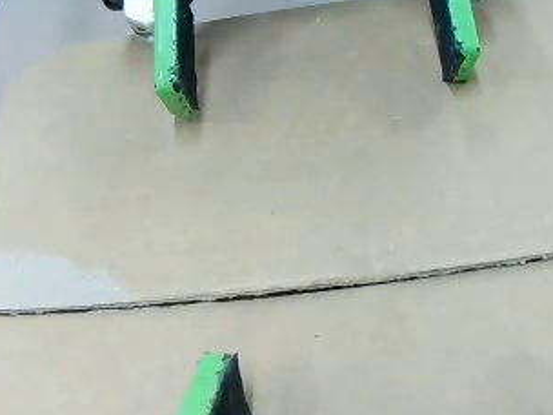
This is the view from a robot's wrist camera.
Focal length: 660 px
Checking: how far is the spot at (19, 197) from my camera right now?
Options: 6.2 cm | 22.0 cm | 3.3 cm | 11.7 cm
22.0 cm

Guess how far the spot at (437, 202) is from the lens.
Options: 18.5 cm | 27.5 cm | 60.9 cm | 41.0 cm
18.5 cm

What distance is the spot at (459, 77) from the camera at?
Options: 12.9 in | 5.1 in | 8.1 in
8.1 in

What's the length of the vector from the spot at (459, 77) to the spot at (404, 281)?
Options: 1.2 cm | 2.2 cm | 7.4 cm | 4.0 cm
7.4 cm

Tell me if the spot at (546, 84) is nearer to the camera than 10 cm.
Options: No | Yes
No

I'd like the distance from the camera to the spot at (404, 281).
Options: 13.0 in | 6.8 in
6.8 in

